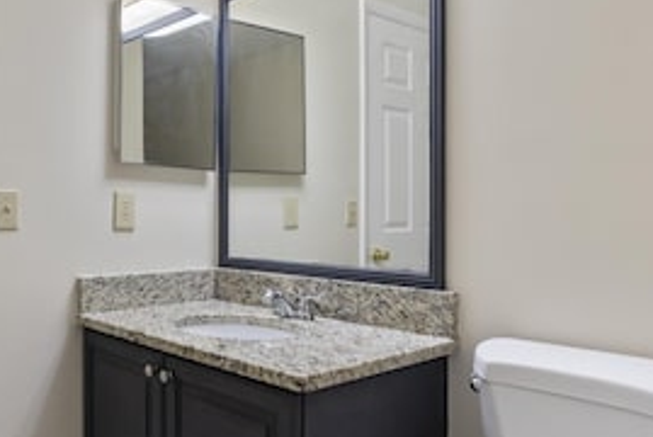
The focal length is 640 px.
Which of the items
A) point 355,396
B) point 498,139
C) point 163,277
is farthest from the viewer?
point 163,277

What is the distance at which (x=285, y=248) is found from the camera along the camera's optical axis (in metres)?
2.01

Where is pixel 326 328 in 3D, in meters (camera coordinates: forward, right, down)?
(1.69, -0.02, 0.28)

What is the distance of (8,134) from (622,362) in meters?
1.49

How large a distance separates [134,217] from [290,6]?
0.80 m

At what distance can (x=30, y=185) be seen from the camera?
5.43 ft

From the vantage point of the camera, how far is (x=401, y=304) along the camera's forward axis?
1.69 m

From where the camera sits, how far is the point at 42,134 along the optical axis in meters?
1.69

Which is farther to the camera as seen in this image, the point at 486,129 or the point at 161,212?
the point at 161,212

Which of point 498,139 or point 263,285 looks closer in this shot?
point 498,139

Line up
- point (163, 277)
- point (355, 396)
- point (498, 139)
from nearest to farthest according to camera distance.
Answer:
point (355, 396), point (498, 139), point (163, 277)

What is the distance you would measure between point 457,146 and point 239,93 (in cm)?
79

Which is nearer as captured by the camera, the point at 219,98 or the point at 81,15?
the point at 81,15

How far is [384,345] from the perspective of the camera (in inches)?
59.0

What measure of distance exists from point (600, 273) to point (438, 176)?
0.41m

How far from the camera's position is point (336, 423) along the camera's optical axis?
4.23 ft

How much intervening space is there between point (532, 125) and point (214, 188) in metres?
1.03

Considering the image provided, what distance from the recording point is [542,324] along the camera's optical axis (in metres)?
1.51

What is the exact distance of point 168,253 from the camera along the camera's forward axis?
2021mm

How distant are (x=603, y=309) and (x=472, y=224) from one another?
32 cm

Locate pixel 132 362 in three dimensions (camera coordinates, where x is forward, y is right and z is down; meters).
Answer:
(1.59, -0.51, 0.37)

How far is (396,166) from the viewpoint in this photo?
1.76 metres

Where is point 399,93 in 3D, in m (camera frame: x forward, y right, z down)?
(1.76, 0.16, -0.32)
